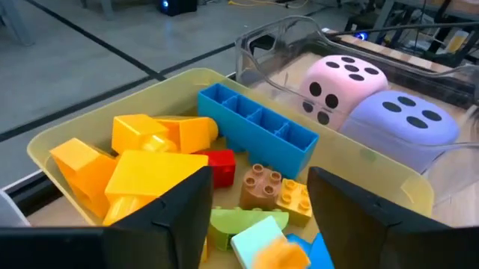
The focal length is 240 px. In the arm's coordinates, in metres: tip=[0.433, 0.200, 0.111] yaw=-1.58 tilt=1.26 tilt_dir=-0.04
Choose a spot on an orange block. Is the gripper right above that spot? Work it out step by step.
Orange block: pixel (282, 253)
Where the gripper would land: (246, 254)
Offset right in the image ≈ 0.022 m
Offset up in the image ≈ 0.000 m
Image right, in the arm's axes = (cos(yaw), sin(yaw)) = (cos(-1.58), sin(-1.58)) = (-0.009, -1.000)
Image up, in the arm's axes = (-sin(yaw), cos(yaw)) = (1.000, -0.009)
Move = offset right × image right + offset up × image up = 0.022 × (-0.009, -1.000) + 0.000 × (1.000, -0.009) = (0.000, -0.022) m
New position = tip + move = (0.433, 0.200) + (0.000, -0.022) = (0.433, 0.178) m
Distance to move = √(0.000² + (-0.022)²) = 0.022 m
Lined up (within 0.02 m)? 0.022 ≥ 0.02, so no
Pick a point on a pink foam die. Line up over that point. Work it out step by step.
Pink foam die: pixel (346, 84)
Where the gripper would land: (246, 254)
Offset right in the image ≈ 0.103 m
Offset up in the image ≈ 0.160 m
Image right, in the arm's axes = (cos(yaw), sin(yaw)) = (cos(-1.58), sin(-1.58)) = (-0.009, -1.000)
Image up, in the arm's axes = (-sin(yaw), cos(yaw)) = (1.000, -0.009)
Move = offset right × image right + offset up × image up = 0.103 × (-0.009, -1.000) + 0.160 × (1.000, -0.009) = (0.159, -0.104) m
New position = tip + move = (0.433, 0.200) + (0.159, -0.104) = (0.592, 0.096) m
Distance to move = √(0.159² + (-0.104)²) = 0.190 m
Lined up to begin with (within 0.02 m)? 0.190 ≥ 0.02, so no
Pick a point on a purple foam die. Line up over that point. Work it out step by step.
Purple foam die: pixel (406, 125)
Where the gripper would land: (246, 254)
Offset right in the image ≈ 0.134 m
Offset up in the image ≈ 0.094 m
Image right, in the arm's axes = (cos(yaw), sin(yaw)) = (cos(-1.58), sin(-1.58)) = (-0.009, -1.000)
Image up, in the arm's axes = (-sin(yaw), cos(yaw)) = (1.000, -0.009)
Move = offset right × image right + offset up × image up = 0.134 × (-0.009, -1.000) + 0.094 × (1.000, -0.009) = (0.093, -0.135) m
New position = tip + move = (0.433, 0.200) + (0.093, -0.135) = (0.526, 0.065) m
Distance to move = √(0.093² + (-0.135)²) = 0.164 m
Lined up to begin with (within 0.02 m)? 0.164 ≥ 0.02, so no
